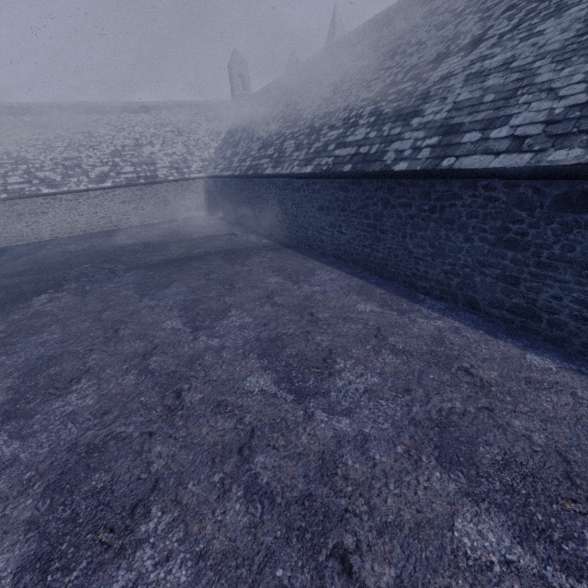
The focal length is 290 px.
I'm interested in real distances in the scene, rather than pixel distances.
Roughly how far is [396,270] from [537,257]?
3.25m

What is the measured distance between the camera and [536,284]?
5.10 meters

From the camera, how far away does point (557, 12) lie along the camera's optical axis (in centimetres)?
584

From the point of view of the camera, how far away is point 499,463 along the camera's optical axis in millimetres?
3338

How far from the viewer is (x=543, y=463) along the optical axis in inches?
130

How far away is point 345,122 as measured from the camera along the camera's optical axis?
33.2ft

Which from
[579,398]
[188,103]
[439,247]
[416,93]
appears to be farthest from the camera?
[188,103]

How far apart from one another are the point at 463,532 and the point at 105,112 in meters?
31.8

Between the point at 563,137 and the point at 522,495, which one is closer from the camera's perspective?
the point at 522,495

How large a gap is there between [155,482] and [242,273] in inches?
283

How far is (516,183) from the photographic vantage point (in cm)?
496

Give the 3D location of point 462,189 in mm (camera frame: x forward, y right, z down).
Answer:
(5773, 3311, -2048)

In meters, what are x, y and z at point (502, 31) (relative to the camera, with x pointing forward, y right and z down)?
(6.76, 4.78, -6.03)

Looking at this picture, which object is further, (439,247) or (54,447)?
(439,247)

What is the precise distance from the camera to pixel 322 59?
16906 millimetres

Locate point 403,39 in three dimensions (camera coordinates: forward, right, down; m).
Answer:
(10.63, 3.97, -9.19)

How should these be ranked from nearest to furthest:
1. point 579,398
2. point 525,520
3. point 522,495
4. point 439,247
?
point 525,520 → point 522,495 → point 579,398 → point 439,247

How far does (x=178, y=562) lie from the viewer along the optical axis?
9.07 ft

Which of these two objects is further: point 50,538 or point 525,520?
point 50,538

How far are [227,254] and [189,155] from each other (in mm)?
15666

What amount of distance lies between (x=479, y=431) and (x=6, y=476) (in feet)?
19.9

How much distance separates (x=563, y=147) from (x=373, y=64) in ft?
32.0

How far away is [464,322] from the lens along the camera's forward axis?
6.02m
